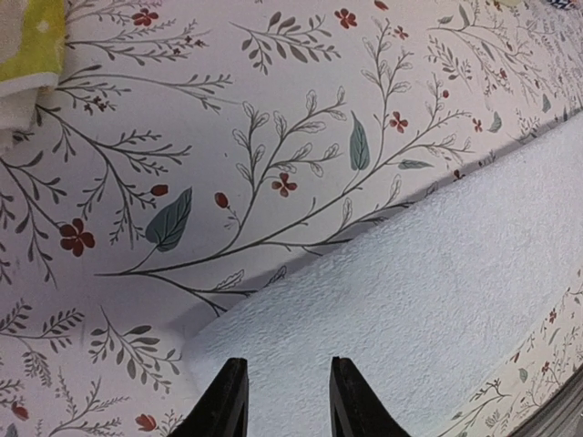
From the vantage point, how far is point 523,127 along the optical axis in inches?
9.05

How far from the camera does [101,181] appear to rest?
13.3 cm

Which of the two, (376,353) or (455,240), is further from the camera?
(455,240)

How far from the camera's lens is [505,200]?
8.14 inches

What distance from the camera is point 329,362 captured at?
15.9cm

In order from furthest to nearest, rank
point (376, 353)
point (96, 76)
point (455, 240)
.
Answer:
point (455, 240), point (376, 353), point (96, 76)

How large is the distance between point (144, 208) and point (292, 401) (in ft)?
0.427

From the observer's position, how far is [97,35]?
13.2cm

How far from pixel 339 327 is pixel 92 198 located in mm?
145

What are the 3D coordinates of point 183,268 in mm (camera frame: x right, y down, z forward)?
(-51, 26, 142)

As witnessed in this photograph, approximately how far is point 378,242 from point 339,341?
0.060m

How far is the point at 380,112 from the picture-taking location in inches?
7.06

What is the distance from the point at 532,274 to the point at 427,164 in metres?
0.157

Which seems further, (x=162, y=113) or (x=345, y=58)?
(x=345, y=58)

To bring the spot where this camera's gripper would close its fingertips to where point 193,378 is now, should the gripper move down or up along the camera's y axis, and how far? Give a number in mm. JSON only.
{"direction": "down", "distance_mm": 32}

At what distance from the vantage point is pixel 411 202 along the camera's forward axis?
0.596 feet

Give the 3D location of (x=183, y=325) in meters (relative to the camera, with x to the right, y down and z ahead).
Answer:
(-0.052, 0.055, 0.140)

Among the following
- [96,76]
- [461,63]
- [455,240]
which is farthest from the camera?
[461,63]

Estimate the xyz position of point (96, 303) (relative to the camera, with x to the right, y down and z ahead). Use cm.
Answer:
(-9.5, 4.4, 12.8)

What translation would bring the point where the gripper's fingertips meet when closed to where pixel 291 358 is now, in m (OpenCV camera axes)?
(0.001, 0.025, 0.061)

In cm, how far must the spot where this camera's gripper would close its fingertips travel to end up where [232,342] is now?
6.1

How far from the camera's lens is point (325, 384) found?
0.522 feet

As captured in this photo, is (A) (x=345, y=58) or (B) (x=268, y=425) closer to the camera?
(B) (x=268, y=425)

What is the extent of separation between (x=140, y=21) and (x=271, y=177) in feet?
0.394

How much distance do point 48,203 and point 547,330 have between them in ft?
1.411

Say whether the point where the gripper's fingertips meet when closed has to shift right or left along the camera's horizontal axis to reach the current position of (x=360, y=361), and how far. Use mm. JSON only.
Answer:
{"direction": "right", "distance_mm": 42}

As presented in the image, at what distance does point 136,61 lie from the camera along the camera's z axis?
139 millimetres
